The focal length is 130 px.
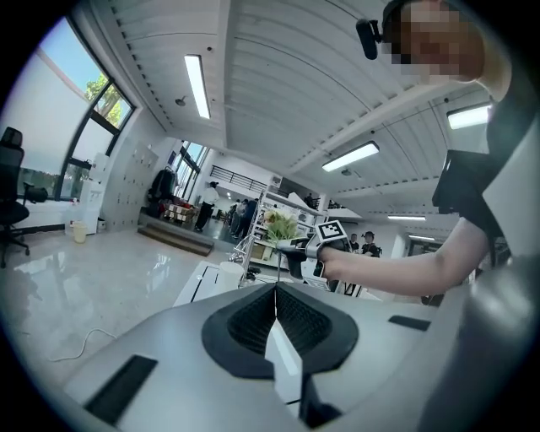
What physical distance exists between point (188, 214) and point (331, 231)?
4.317m

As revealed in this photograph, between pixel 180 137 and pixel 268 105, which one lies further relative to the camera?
pixel 180 137

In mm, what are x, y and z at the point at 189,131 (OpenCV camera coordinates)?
(-2349, -2468, 2775)

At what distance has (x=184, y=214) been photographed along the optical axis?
3.291 meters

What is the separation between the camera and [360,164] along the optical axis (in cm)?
227.3

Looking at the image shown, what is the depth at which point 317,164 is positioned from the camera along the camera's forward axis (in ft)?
9.540

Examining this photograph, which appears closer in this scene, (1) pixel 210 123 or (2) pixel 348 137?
(2) pixel 348 137

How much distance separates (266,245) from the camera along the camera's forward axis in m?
3.116

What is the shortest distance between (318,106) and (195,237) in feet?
12.030

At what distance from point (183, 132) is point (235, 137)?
5.494 ft

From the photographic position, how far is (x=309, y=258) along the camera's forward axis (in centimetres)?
28.8

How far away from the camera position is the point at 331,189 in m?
4.083

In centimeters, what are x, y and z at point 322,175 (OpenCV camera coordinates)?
(141.8, -122.2, 338.4)

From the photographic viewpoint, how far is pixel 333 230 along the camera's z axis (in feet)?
0.987

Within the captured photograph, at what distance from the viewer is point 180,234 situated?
2783 millimetres

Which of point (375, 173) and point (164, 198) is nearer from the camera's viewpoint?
point (375, 173)

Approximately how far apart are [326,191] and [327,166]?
75.69 inches

